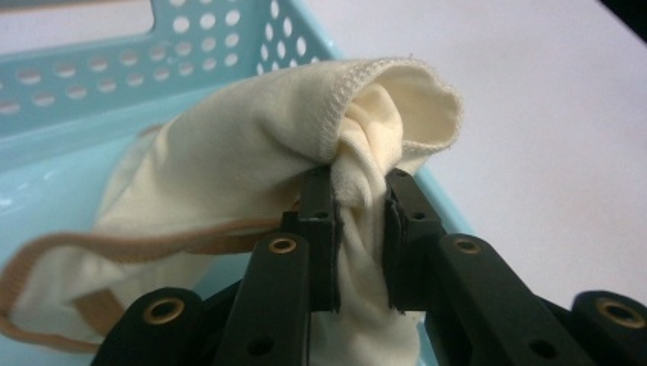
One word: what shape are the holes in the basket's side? Round
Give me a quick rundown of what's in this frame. A black two-fingered gripper is holding a bunched cream cloth with brown edging. Behind and below it is a light blue plastic basket with holes in its side. The basket sits on a plain pale surface.
Say how far point (x=103, y=61) is from point (x=437, y=308). (Unit: centimeters) Round it. Digits only. 20
Note to self: check how much farther point (x=103, y=61) is from the camera than the cloth located at (x=252, y=153). (Unit: centimeters) Round it. Digits only. 7
What is the true 3D distance from point (x=38, y=104) to point (x=572, y=195)? (Unit: centimeters) Round it. Digits only. 40
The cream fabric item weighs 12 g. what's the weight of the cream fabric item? The cream fabric item weighs 12 g.
What is the true 3D distance from the cloth located at (x=252, y=153) to the basket floor located at (x=54, y=176)? (Unit: centimeters) Round it. Digits only. 15
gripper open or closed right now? Closed on the fabric
